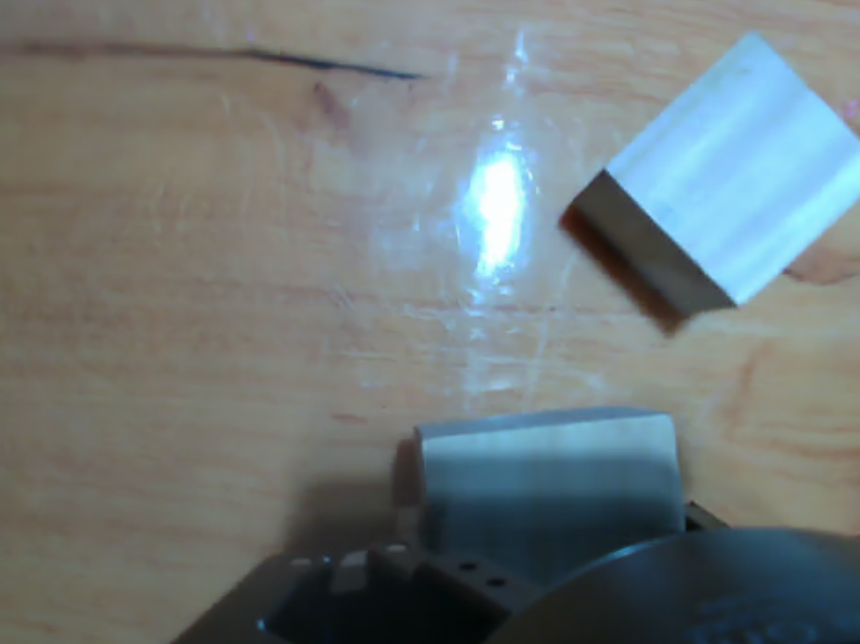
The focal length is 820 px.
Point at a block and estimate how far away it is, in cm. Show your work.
Pixel: (749, 167)
Edge pixels: (638, 271), (820, 98)
Size in pixels = √((820 − 638)² + (271 − 98)²) = 251 px
Physical size ≈ 7.7 cm
Distance = focal length × physical size / size in pixels = 820 × 7.7 / 251 = 25.2 cm
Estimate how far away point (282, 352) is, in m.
0.306
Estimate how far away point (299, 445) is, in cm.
30.6
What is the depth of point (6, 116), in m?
0.306
